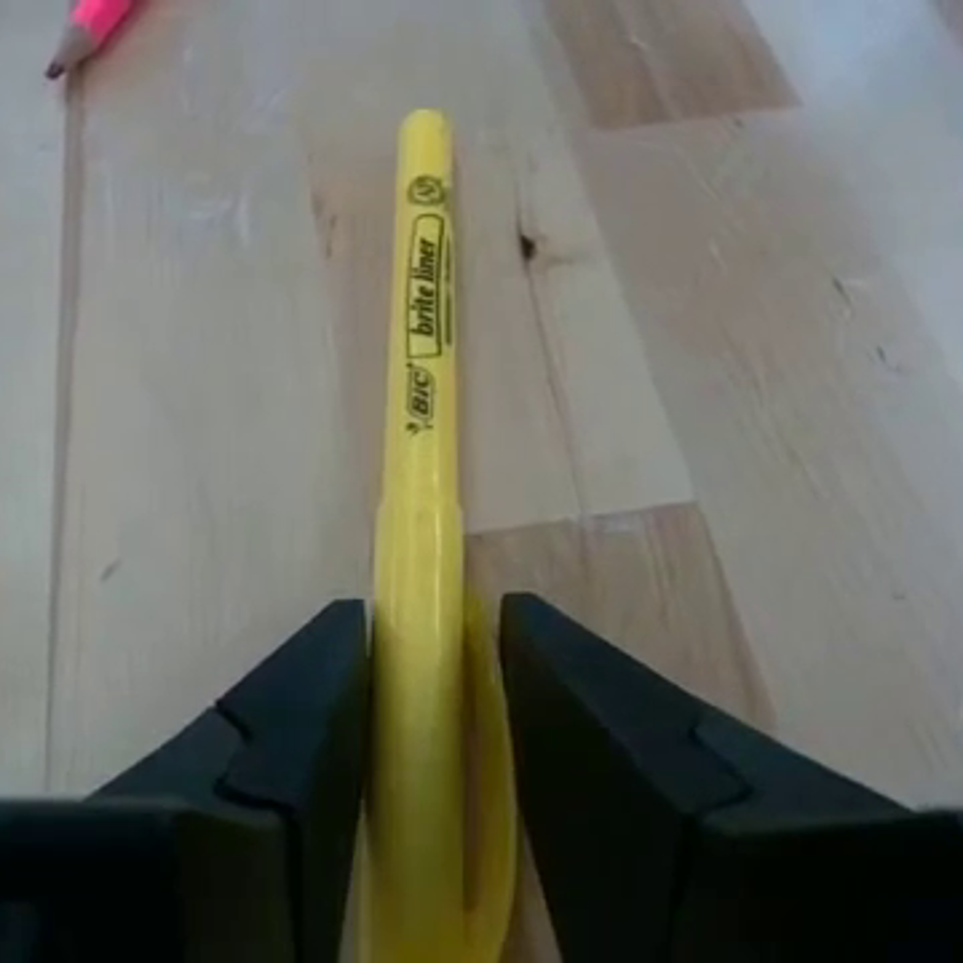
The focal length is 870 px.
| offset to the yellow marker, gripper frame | left: 0 inches; down: 1 inch; back: 1 inch |
